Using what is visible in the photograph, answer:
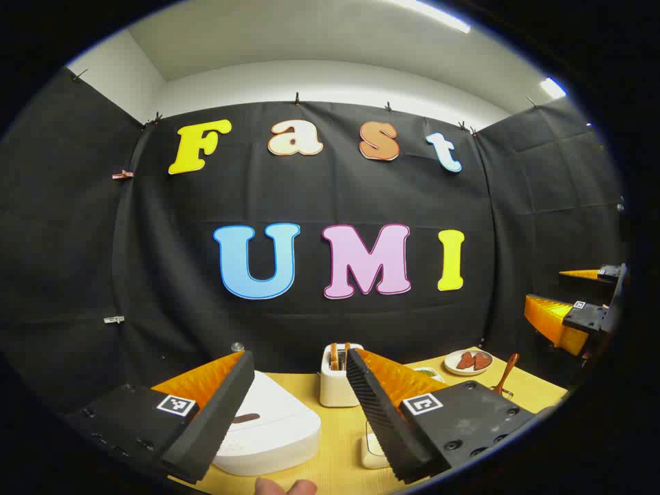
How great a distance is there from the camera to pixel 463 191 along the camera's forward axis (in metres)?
0.893

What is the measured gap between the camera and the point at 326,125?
33.92 inches

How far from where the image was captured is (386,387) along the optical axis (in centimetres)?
7.8

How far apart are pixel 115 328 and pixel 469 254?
163.0cm

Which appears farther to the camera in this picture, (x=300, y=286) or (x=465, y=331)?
(x=465, y=331)

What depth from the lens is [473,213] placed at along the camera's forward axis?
894 millimetres

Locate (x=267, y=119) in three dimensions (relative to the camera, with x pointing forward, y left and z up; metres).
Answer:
(0.819, 0.260, 0.667)

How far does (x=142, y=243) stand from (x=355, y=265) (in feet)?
2.931

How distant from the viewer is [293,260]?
31.19 inches

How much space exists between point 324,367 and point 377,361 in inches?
19.95

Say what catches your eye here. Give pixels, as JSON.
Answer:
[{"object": "white rice cooker", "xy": [267, 425]}, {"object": "wooden spoon", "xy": [507, 370]}, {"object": "yellow table", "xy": [535, 392]}]

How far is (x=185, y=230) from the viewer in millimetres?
725

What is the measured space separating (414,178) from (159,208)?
3.631ft

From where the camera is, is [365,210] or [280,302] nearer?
[280,302]

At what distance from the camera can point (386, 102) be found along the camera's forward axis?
940mm

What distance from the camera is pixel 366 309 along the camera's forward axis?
821 millimetres

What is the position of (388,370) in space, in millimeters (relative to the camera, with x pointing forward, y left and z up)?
(95, -33, -72)
